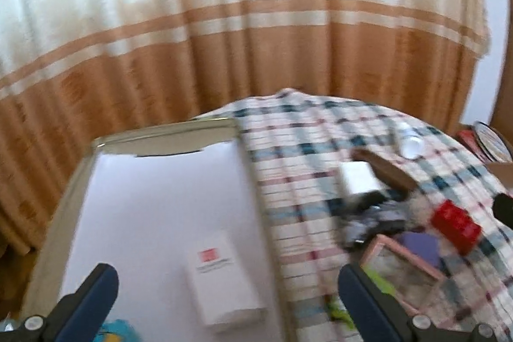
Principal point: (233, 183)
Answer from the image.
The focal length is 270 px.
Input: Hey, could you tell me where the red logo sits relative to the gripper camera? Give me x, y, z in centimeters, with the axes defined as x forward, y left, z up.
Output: (20.1, 1.4, -5.0)
